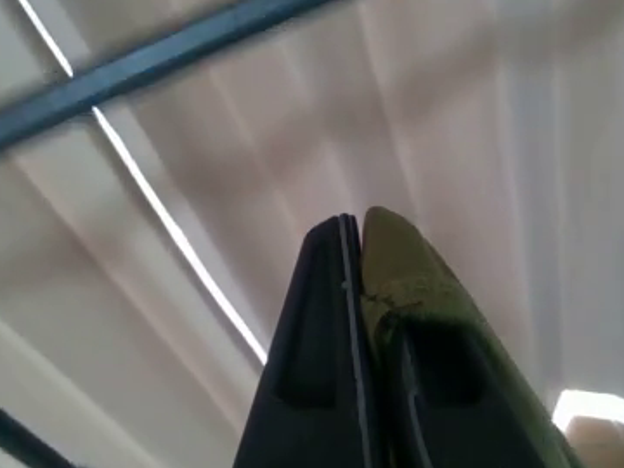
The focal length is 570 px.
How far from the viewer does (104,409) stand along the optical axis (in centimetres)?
87.0

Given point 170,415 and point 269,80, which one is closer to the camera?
point 269,80

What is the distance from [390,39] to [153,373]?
0.583 metres

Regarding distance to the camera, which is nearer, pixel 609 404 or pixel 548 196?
pixel 548 196

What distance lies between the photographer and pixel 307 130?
636mm

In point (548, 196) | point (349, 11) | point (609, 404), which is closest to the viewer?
point (349, 11)

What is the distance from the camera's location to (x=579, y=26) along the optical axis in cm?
62.2

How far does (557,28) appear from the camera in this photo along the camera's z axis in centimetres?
62.2

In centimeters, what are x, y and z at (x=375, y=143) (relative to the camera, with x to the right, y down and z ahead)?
(7.4, -10.7, 67.4)

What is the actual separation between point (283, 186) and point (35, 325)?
1.275 feet

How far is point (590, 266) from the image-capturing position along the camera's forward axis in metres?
0.844

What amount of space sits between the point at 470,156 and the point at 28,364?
672 millimetres

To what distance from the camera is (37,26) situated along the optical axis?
0.548 metres

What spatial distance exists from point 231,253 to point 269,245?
5.4 centimetres

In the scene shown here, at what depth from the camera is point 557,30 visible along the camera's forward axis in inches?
24.55

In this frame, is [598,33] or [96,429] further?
[96,429]

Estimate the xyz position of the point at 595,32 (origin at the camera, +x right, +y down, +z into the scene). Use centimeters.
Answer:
(31.2, -22.2, 62.8)

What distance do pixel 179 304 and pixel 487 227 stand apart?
1.423 feet

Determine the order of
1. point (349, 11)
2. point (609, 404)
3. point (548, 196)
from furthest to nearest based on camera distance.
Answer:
point (609, 404) > point (548, 196) > point (349, 11)

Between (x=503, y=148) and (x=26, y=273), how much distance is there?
616 millimetres

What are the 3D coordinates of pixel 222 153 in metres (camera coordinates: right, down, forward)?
(-0.101, -0.091, 0.644)

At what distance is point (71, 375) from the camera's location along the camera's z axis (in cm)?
81.6

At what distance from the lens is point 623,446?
1098 mm
